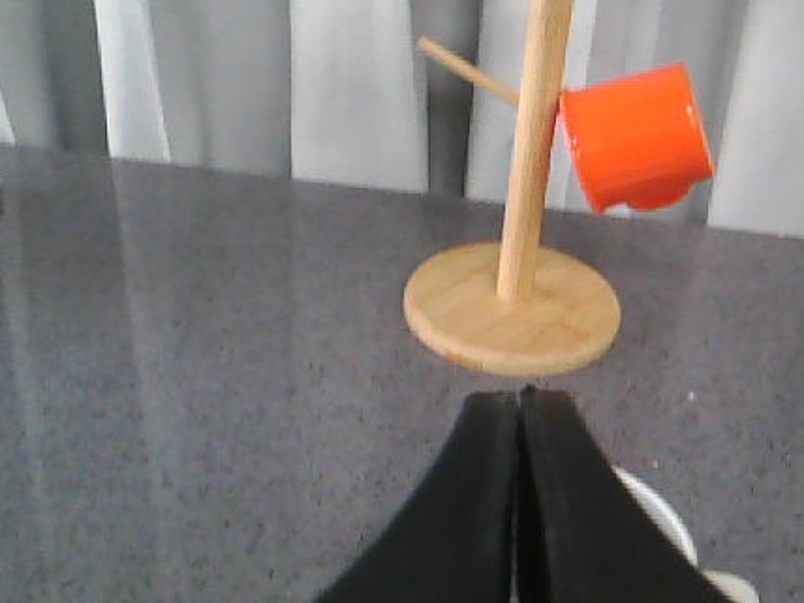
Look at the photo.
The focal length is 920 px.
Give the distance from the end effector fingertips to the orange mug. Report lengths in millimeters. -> Approx. 370 millimeters.
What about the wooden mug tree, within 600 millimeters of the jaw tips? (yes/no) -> Yes.
